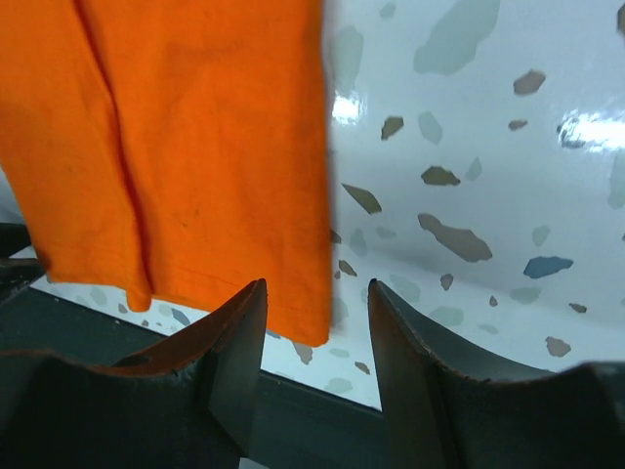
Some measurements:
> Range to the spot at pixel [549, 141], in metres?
roughly 0.119 meters
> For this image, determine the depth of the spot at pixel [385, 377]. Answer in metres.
roughly 0.110 meters
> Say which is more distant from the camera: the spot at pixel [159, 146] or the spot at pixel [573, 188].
the spot at pixel [159, 146]
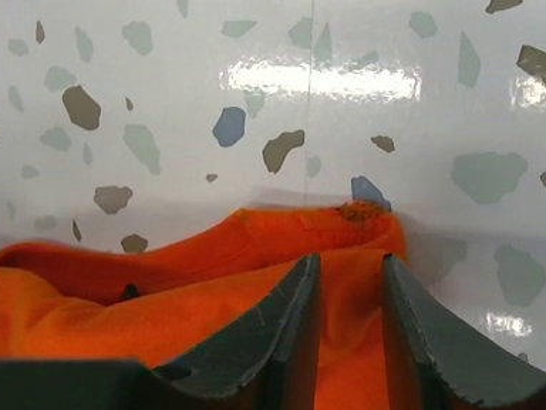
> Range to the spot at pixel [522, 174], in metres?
roughly 0.155 meters
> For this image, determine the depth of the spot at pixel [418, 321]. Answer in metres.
roughly 0.095 meters
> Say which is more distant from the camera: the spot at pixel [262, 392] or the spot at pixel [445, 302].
the spot at pixel [445, 302]
